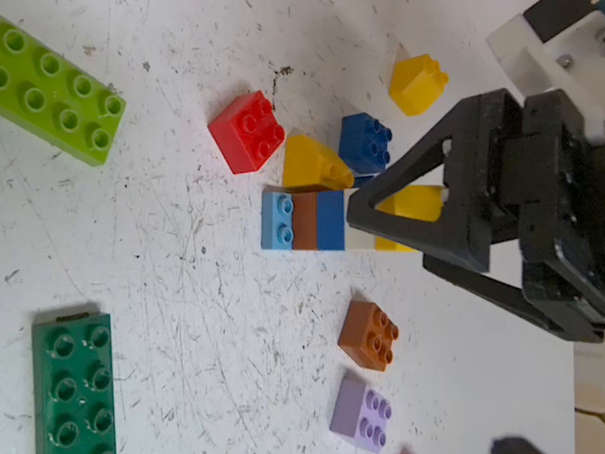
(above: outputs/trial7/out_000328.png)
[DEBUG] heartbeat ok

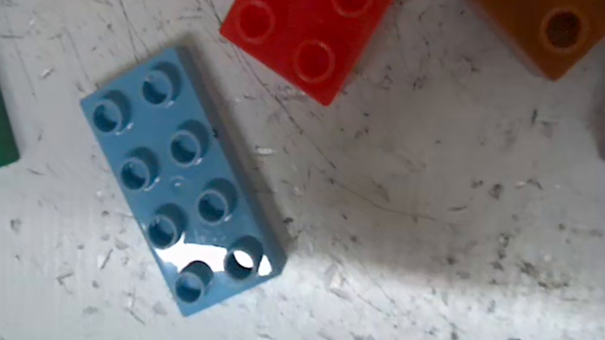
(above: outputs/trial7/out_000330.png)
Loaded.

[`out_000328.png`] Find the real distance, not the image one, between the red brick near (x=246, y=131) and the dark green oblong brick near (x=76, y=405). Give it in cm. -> 14.6 centimetres
